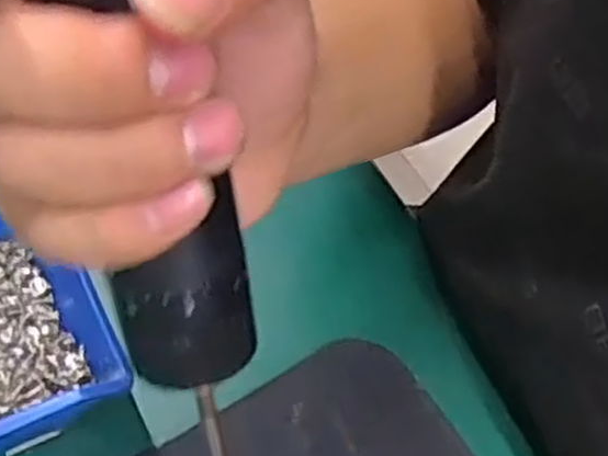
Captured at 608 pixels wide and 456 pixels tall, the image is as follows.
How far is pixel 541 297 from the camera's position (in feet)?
1.018

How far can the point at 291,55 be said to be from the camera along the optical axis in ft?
0.644

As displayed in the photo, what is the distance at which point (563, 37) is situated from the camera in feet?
0.851

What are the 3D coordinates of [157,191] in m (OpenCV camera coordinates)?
(-0.029, -0.008, 0.170)

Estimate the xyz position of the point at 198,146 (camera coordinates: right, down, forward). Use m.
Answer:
(-0.021, -0.016, 0.169)

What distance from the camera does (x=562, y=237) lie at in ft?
0.926

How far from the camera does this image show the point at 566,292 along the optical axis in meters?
0.293

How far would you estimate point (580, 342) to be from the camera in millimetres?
297

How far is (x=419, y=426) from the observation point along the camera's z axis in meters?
0.375

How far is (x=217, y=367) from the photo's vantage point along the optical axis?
0.676 ft

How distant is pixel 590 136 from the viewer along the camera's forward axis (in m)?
0.254
